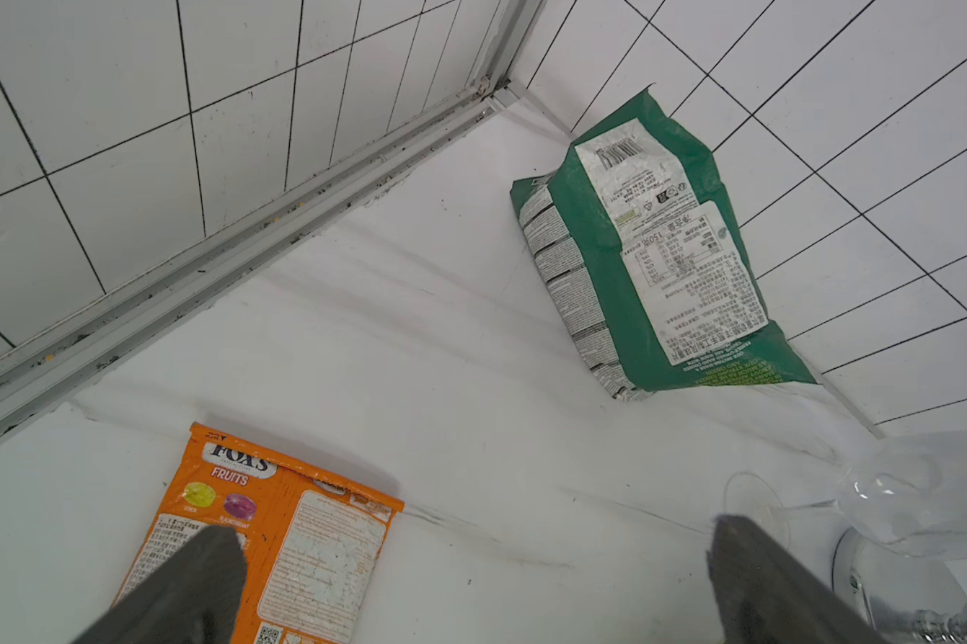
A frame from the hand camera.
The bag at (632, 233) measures 5.8in across.
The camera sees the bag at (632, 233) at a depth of 14.9in.
